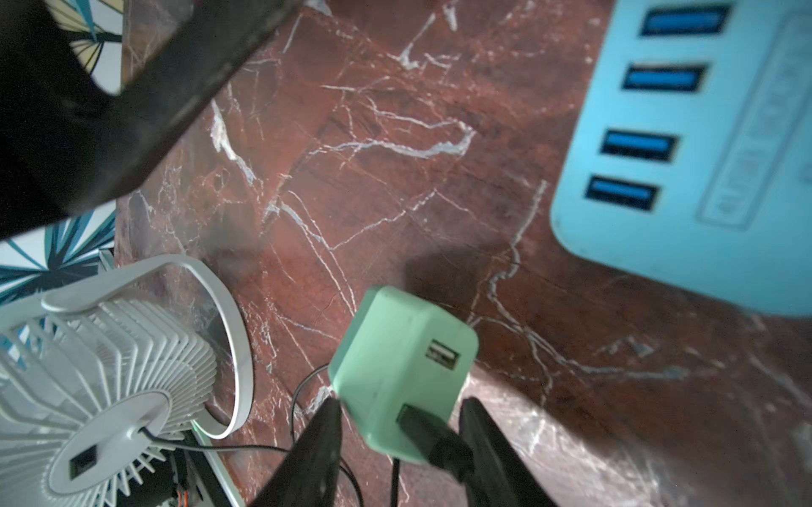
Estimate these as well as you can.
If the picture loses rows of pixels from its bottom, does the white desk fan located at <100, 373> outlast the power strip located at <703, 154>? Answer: no
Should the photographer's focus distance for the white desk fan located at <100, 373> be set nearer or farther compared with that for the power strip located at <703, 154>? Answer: farther
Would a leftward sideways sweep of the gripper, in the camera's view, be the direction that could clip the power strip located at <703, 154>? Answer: no
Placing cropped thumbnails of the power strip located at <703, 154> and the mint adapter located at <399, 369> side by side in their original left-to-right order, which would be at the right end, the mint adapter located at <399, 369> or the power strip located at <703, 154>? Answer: the power strip
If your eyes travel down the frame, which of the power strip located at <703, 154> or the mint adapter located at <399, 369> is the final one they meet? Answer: the mint adapter
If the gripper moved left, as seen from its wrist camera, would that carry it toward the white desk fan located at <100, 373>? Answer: yes
